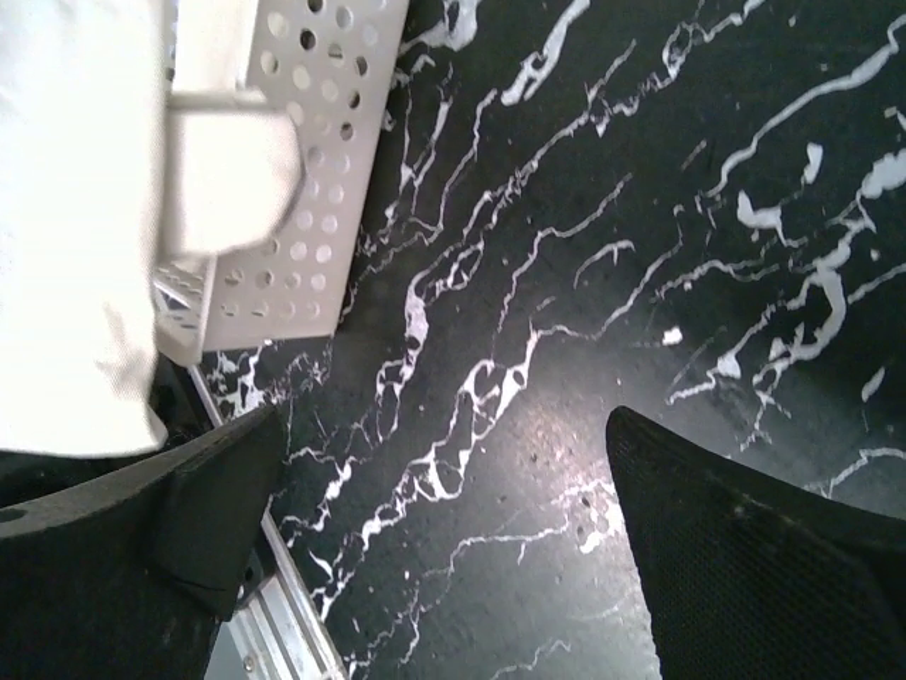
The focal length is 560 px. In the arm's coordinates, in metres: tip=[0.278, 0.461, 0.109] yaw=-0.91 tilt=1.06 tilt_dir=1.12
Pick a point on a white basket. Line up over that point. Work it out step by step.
White basket: pixel (322, 55)
Going straight down, the gripper lands at: (586, 402)
Error right in the image ≈ -0.095 m
Error up in the image ≈ 0.147 m
Image right, in the arm's axes = (cos(yaw), sin(yaw)) = (cos(-0.91), sin(-0.91)) = (0.614, -0.790)
Image up, in the arm's axes = (-sin(yaw), cos(yaw)) = (0.790, 0.614)
Move = error right · image right + error up · image up = -0.095 · (0.614, -0.790) + 0.147 · (0.790, 0.614) = (0.058, 0.165) m
Goal = tip + move = (0.278, 0.461) + (0.058, 0.165) = (0.336, 0.626) m
Distance to move = √(0.058² + 0.165²) = 0.175 m
Lined up to begin with (within 0.02 m)? 0.175 ≥ 0.02, so no
